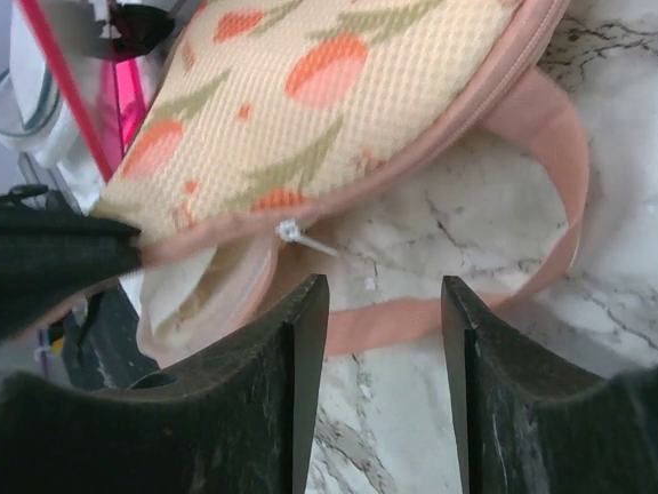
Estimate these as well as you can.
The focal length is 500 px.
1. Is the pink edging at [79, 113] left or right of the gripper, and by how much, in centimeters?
13.8cm left
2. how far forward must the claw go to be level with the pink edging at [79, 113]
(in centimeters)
approx. 9.9cm
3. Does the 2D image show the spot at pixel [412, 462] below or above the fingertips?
below
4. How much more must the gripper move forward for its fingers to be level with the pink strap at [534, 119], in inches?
approx. 1.1in
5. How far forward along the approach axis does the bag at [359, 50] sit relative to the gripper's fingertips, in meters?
approx. 0.042m
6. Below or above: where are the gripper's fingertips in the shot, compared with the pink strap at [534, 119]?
below
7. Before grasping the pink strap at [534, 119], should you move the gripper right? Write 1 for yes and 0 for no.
1
